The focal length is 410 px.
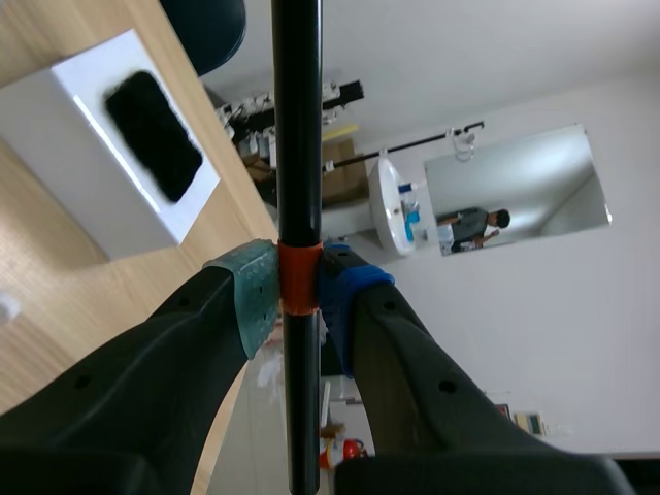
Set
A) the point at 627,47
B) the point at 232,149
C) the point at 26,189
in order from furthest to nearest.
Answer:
the point at 627,47 > the point at 232,149 > the point at 26,189

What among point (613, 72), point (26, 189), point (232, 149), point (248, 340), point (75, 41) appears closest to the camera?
point (248, 340)

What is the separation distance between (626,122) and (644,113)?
98 mm

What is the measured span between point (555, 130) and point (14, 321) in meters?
2.769

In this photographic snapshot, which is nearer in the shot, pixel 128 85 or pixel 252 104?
pixel 128 85

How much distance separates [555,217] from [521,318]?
65.4 centimetres

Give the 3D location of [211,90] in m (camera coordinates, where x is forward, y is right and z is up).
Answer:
(2.083, -0.647, 0.805)

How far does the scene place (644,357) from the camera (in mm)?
2218

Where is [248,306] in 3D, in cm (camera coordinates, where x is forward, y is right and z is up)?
(9.9, -2.2, -1.5)

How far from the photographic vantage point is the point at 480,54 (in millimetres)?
1950

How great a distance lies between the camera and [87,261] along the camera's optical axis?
1.135 ft

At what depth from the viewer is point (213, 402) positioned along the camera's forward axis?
0.089 meters

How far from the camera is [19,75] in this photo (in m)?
0.316

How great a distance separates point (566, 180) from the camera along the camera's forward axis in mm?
2428

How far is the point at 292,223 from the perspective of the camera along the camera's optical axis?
0.104 m

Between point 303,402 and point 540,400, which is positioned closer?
point 303,402

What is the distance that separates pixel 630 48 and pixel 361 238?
5.874ft

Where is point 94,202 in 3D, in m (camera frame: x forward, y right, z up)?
(0.324, -0.197, 0.035)

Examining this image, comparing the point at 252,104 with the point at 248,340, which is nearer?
the point at 248,340

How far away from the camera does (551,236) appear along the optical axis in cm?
241.0

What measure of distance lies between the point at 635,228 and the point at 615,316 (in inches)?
20.38

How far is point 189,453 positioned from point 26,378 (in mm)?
286

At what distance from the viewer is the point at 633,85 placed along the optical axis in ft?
7.613
